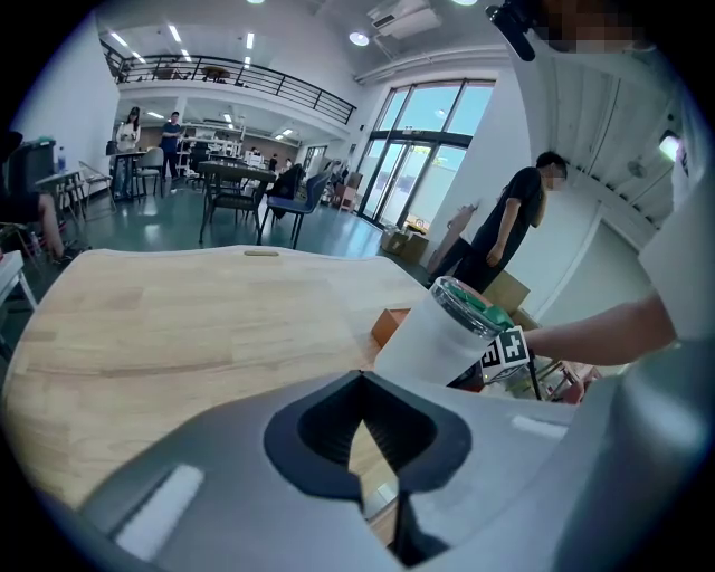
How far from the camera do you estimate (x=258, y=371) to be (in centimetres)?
24.1

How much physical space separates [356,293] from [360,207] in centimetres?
467.3

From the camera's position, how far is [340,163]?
430.3 centimetres

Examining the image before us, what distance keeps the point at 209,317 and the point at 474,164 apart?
3495 millimetres

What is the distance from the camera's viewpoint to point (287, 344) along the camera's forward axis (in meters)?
0.305

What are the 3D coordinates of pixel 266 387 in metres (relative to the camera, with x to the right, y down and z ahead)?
(-0.146, 0.157, 0.226)

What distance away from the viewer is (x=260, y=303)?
0.359 m

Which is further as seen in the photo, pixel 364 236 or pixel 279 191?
pixel 364 236

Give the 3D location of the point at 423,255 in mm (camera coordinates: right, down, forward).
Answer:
(1179, -600, 2911)

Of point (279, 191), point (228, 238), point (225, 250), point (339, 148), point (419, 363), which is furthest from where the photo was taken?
point (339, 148)

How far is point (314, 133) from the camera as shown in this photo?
4.267 meters

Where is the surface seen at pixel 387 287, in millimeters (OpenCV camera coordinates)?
(110, -3, 650)

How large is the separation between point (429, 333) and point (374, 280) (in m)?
0.508

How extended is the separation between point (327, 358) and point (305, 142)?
6.628 meters

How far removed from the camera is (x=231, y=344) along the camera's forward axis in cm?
25.4

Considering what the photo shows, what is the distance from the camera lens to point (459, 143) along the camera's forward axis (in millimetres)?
2361

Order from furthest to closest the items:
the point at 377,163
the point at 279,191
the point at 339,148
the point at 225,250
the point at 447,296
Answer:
1. the point at 339,148
2. the point at 377,163
3. the point at 279,191
4. the point at 225,250
5. the point at 447,296

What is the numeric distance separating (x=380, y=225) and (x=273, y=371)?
435.9 centimetres

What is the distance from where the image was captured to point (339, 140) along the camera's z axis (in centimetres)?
475.2

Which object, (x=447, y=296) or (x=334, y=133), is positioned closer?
(x=447, y=296)

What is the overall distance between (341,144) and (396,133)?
87.68 inches

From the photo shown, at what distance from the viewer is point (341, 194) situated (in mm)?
4370
